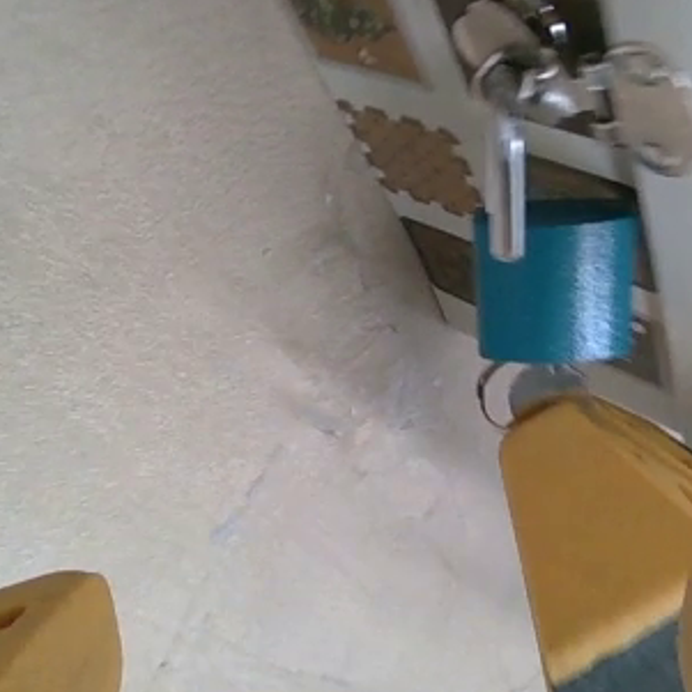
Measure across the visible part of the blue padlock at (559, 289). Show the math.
Real size ≈ 2.6 cm
Edge pixels: (553, 199), (565, 364)
Size in the image = sqrt((565 - 553)^2 + (364 - 199)^2) = 165 px
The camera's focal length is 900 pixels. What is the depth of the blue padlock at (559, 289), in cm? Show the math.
Depth = focal length * real size / size in the image = 900 * 2.6 / 165 = 14.2 cm
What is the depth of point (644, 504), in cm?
14.0
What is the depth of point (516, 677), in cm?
39.1
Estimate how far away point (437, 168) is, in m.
0.168
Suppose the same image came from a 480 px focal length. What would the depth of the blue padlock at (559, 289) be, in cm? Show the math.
Depth = focal length * real size / size in the image = 480 * 2.6 / 165 = 7.6 cm
